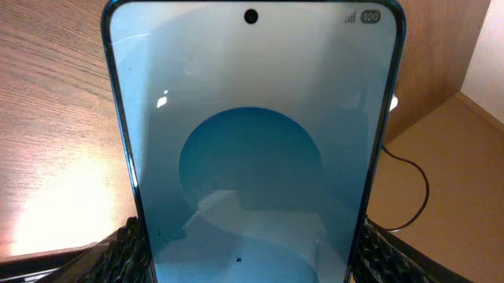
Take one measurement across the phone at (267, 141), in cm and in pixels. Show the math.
Physical span ≈ 7.4 cm
Edge pixels: (124, 141), (381, 141)
Span in pixels = 381 - 124 = 257 px
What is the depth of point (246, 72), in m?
0.066
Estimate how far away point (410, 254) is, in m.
0.068
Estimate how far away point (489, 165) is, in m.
0.684
